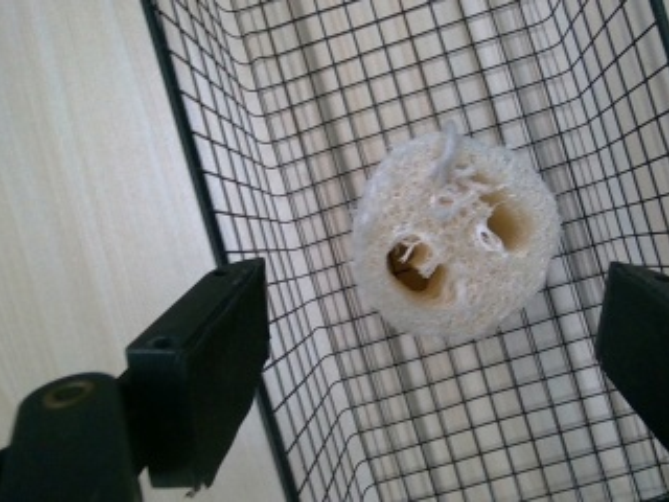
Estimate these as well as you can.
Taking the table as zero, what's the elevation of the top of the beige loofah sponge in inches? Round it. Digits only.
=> 4
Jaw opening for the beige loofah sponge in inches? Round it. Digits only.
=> 2
